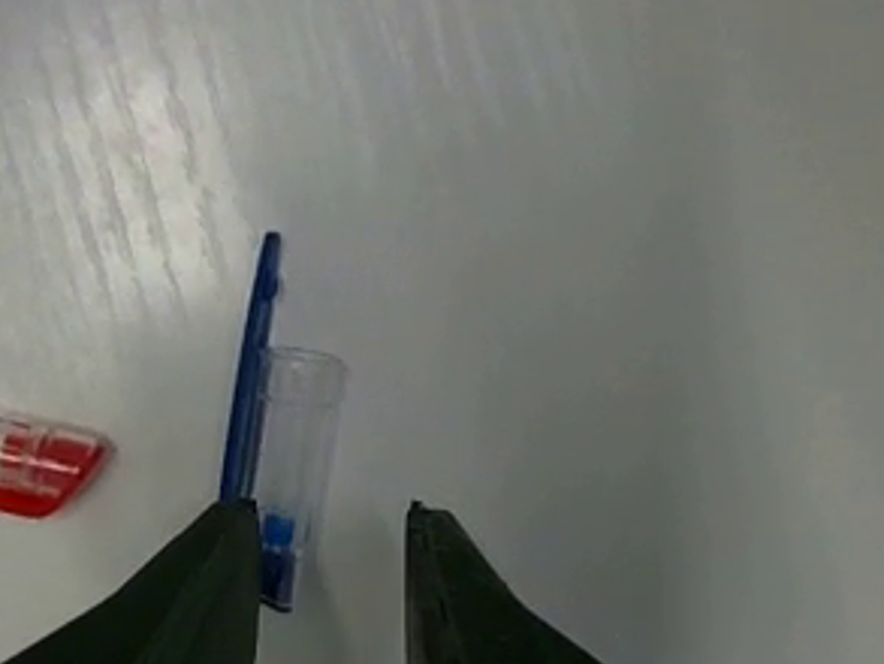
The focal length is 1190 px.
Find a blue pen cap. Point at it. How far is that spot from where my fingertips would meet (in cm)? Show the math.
Where the fingertips would meet: at (323, 538), depth: about 14.9 cm
Blue pen cap: at (300, 396), depth: about 16.3 cm
Forward = object depth - fingertip depth = 16.3 - 14.9 = 1.4 cm
Right of the fingertips: about -0.4 cm
Down from the fingertips: about -1.8 cm
Total distance = sqrt(forward^2 + right^2 + down^2) = sqrt(1.4^2 + (-0.4)^2 + (-1.8)^2) = 2.3 cm
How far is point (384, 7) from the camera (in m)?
0.16
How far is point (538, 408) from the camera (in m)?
0.17
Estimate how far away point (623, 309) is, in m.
0.16
